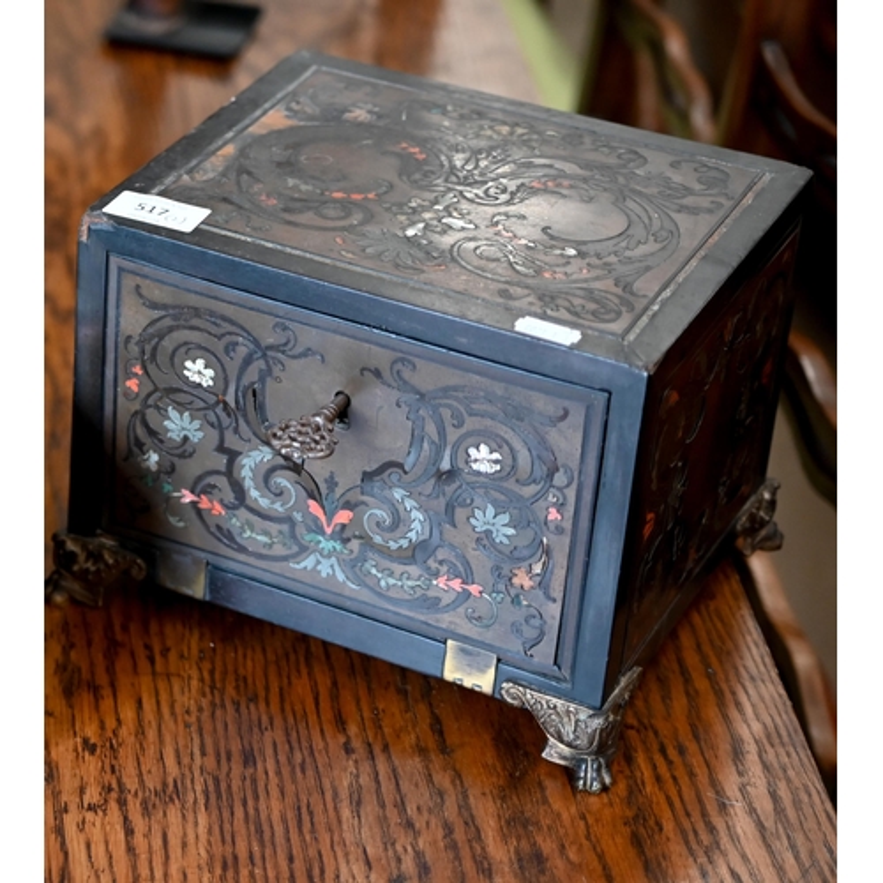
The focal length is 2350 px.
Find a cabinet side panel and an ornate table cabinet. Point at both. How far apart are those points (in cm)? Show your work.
Cabinet side panel: at (703, 442), depth ≈ 105.9 cm
Ornate table cabinet: at (435, 382), depth ≈ 99.6 cm
Difference in the image plane ≈ 12.4 cm
Depth difference = 105.9 - 99.6 = 6.3 cm
Distance = √(difference in the image plane² + depth difference²) = √(12.4² + 6.3²) = 13.9 cm
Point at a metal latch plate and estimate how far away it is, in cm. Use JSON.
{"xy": [470, 666], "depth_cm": 105.8}
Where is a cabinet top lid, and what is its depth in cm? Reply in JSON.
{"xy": [472, 200], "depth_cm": 106.5}
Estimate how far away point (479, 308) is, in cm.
98.3
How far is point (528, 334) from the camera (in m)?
0.969
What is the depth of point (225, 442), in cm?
105.5
